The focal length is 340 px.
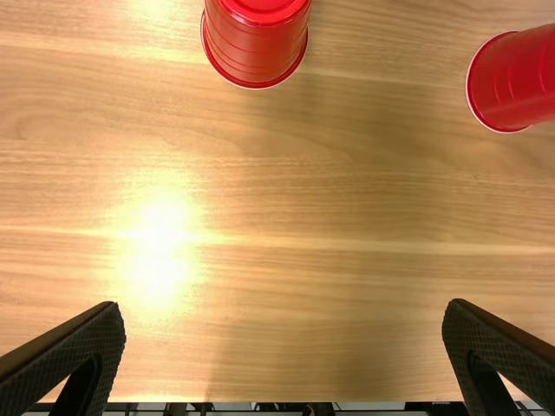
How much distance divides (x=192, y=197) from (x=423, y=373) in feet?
1.052

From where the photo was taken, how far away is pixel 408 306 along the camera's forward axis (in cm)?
36.3

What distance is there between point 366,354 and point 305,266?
0.124 meters

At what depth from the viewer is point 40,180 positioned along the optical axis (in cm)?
30.1

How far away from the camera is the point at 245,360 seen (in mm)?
352

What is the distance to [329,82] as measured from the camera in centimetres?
31.5

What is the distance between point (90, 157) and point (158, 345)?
194 millimetres

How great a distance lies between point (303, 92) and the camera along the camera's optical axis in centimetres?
31.4

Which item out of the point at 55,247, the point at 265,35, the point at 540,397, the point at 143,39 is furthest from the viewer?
the point at 55,247

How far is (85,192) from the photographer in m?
0.307

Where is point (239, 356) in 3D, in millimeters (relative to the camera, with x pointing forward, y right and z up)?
(351, -42, -156)

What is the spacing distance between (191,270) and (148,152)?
0.118 m

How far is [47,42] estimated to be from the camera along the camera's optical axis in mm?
283

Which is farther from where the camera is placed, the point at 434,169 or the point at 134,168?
the point at 434,169

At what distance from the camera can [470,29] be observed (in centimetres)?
32.2

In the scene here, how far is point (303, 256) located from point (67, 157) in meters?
0.236

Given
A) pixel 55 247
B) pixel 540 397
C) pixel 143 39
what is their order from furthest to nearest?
pixel 55 247, pixel 143 39, pixel 540 397

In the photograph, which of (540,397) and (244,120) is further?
(244,120)

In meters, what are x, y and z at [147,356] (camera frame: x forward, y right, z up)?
(0.340, -0.134, -0.152)

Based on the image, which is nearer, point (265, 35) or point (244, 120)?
point (265, 35)

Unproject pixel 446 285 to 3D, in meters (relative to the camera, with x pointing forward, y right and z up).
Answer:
(0.364, 0.179, -0.086)

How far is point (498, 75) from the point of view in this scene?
298 mm

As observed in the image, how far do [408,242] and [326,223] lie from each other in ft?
0.298
